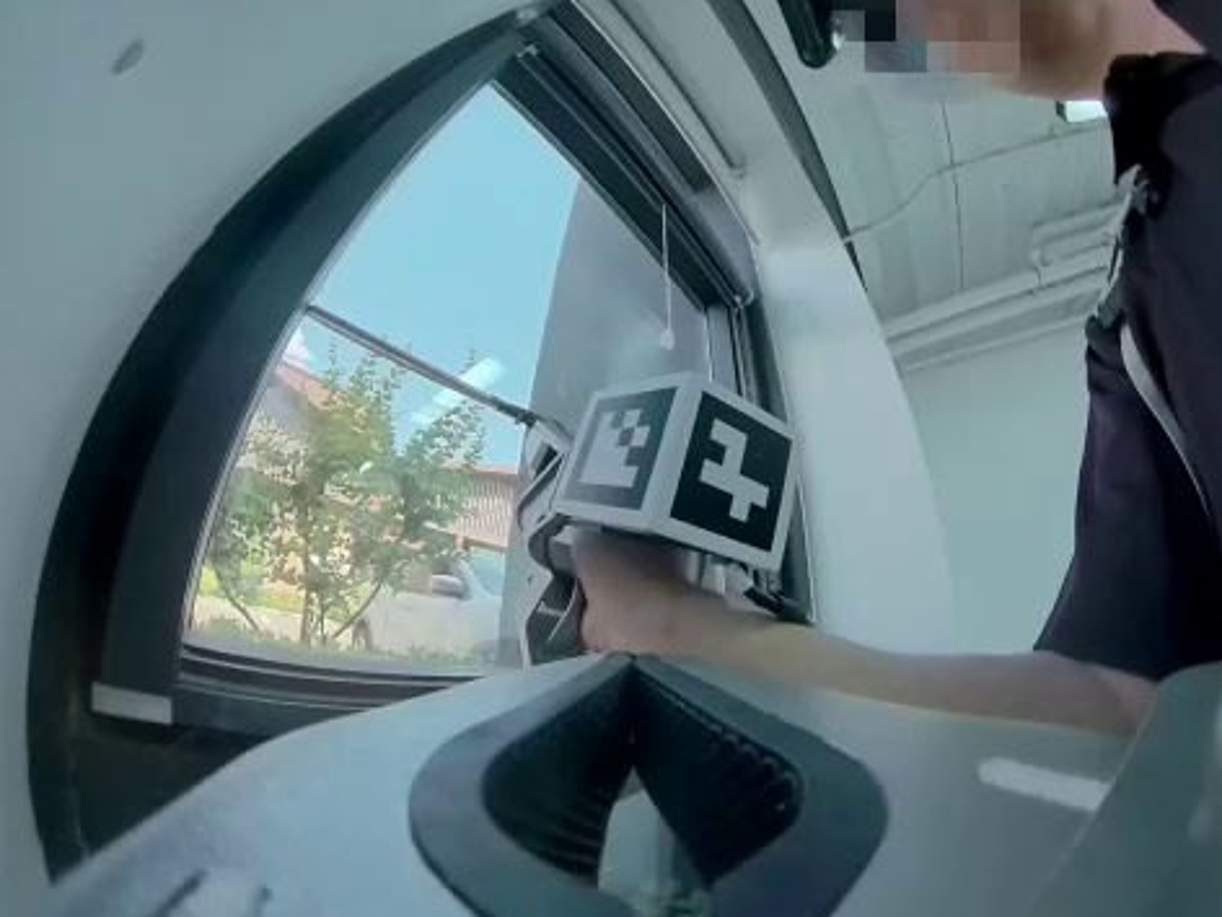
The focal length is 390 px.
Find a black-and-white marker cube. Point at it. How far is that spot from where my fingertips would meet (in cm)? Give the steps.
Where the fingertips would meet: pixel (650, 645), depth: about 11.0 cm
Black-and-white marker cube: pixel (684, 462), depth: about 13.9 cm
Ahead = object depth - fingertip depth = 13.9 - 11.0 = 2.9 cm
Right of the fingertips: about 1.4 cm
Down from the fingertips: about -5.5 cm
Straight-line distance = sqrt(ahead^2 + right^2 + down^2) = sqrt(2.9^2 + 1.4^2 + (-5.5)^2) = 6.4 cm
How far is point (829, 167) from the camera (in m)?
1.156
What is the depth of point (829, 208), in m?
1.335
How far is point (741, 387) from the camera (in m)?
0.745
